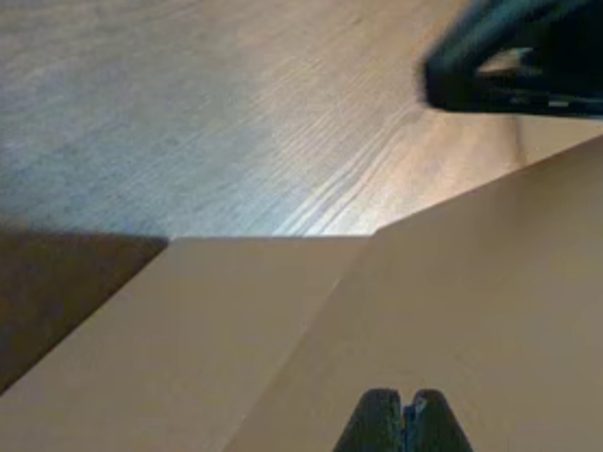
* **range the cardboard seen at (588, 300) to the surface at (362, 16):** 41.5 cm
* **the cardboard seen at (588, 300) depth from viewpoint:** 12.9 cm
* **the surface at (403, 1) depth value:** 58.3 cm
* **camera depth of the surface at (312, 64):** 44.5 cm
